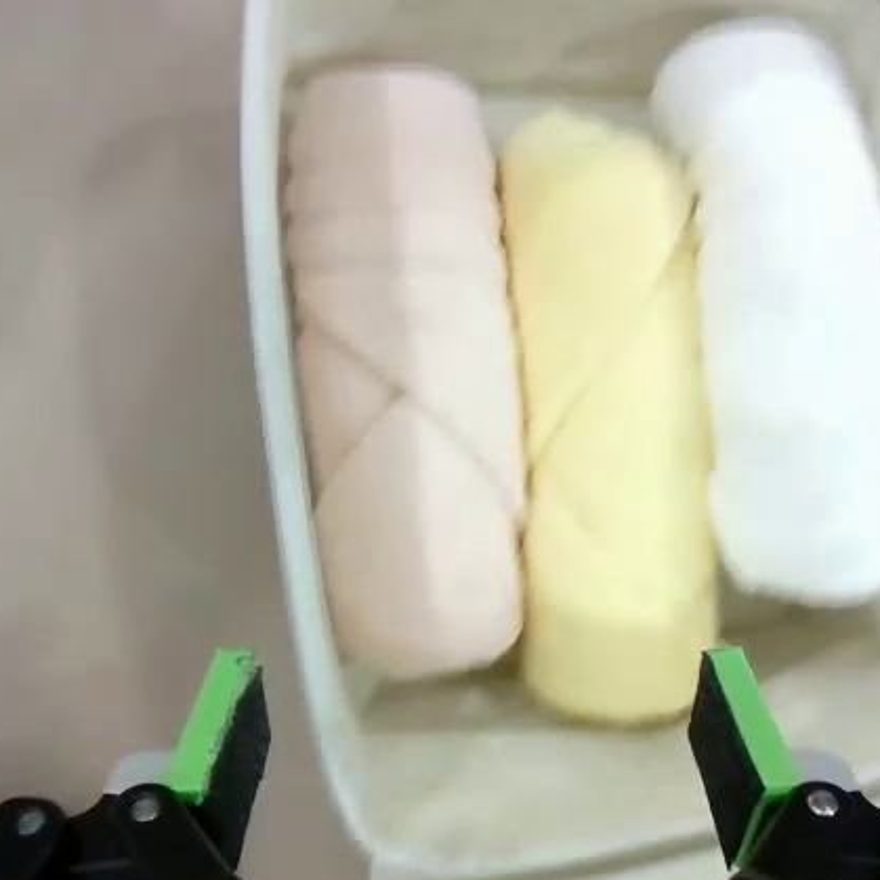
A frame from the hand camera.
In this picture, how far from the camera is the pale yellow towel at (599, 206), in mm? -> 244 millimeters
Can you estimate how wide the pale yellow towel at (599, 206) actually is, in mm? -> 63 millimeters
